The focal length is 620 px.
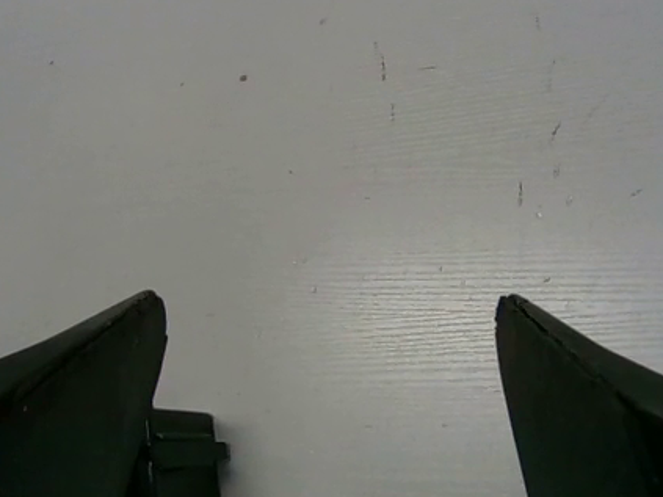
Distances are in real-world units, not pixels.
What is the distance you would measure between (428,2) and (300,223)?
0.588 feet

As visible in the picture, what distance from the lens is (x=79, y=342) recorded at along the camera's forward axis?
108 mm

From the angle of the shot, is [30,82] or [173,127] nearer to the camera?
[173,127]

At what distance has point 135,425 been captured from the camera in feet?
0.430

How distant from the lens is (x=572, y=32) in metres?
0.377

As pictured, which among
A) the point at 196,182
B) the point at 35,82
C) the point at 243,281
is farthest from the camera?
the point at 35,82

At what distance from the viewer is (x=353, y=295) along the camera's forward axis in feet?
1.259

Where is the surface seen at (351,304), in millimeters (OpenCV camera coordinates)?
(13, 35, 383)

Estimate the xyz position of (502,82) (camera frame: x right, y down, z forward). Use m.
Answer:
(0.109, -0.106, 0.386)

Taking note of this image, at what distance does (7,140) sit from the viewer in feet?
1.799

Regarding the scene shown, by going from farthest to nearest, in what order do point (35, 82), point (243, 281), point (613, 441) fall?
point (35, 82), point (243, 281), point (613, 441)

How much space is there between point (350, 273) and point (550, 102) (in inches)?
6.42

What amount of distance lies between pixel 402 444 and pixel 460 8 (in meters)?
0.287

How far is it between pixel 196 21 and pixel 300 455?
13.76 inches

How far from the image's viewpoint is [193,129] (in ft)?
1.545

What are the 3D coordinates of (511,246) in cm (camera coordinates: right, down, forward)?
(10.5, -0.1, 35.5)

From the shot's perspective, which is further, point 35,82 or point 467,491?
point 35,82

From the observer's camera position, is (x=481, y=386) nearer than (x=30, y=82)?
Yes

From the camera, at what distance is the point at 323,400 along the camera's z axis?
37.2 cm

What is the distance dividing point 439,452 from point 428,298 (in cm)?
8.7

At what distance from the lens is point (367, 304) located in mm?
378

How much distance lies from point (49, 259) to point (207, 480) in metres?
0.232

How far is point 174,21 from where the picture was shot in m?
0.512
